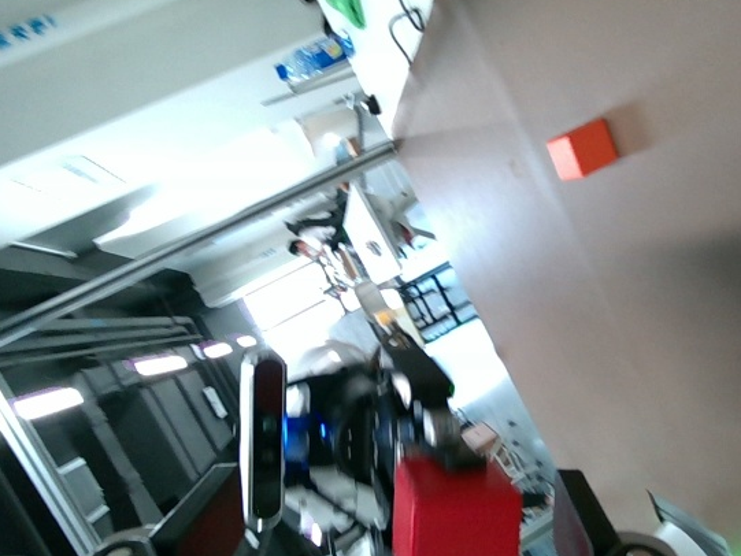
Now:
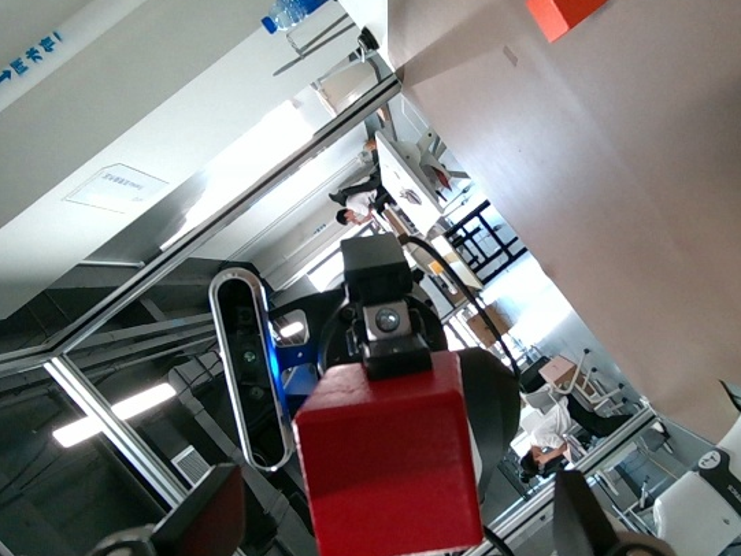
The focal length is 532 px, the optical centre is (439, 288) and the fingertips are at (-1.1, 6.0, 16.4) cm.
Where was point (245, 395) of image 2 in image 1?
[259, 458]
